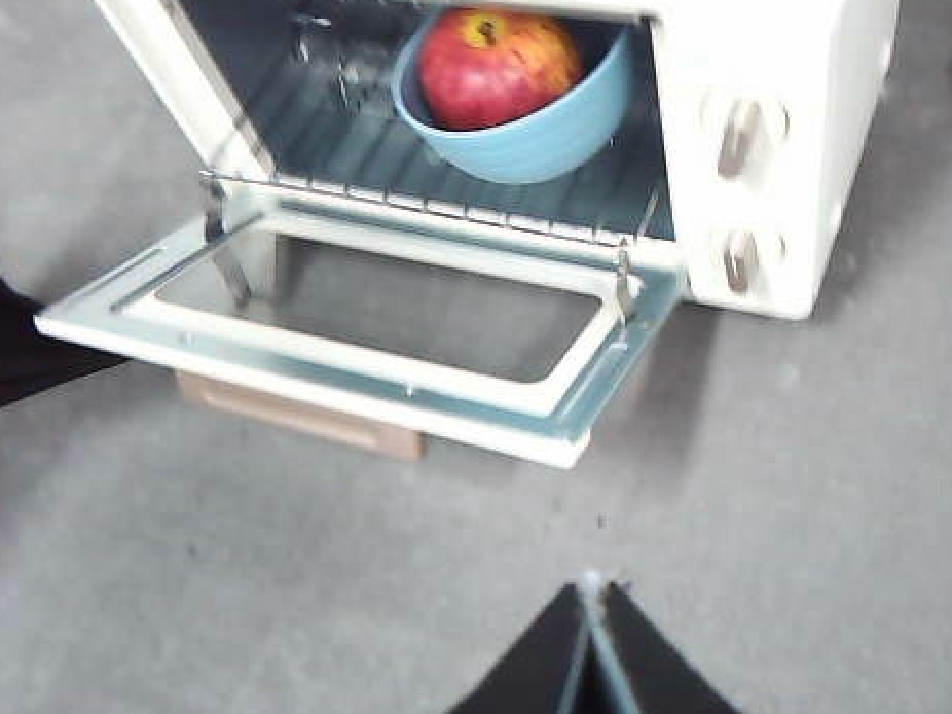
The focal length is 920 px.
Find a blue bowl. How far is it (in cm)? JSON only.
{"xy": [539, 147], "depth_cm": 41.2}
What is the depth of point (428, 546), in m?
0.478
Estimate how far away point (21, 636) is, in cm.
48.4
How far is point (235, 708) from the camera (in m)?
0.448
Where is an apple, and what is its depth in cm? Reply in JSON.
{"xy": [492, 64], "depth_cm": 40.5}
